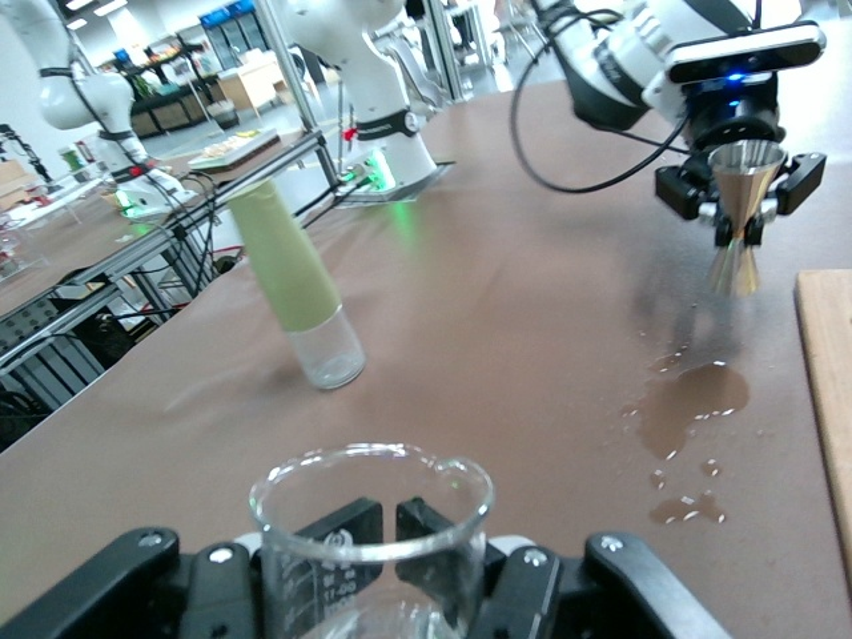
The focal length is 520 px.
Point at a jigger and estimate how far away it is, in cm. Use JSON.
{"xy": [743, 165], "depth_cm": 38.4}
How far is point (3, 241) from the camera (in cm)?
157.7
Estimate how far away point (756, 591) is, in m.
0.304
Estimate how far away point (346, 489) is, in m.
0.155
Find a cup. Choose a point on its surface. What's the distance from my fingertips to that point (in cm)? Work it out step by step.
Where the fingertips would meet: at (395, 509), depth ~ 16.4 cm
Cup: at (329, 579), depth ~ 11.1 cm
Forward = object depth - fingertip depth = 11.1 - 16.4 = -5.3 cm
Right of the fingertips ~ -1.1 cm
Down from the fingertips ~ -0.4 cm
Straight-line distance = sqrt(forward**2 + right**2 + down**2) = sqrt((-5.3)**2 + (-1.1)**2 + (-0.4)**2) = 5.4 cm
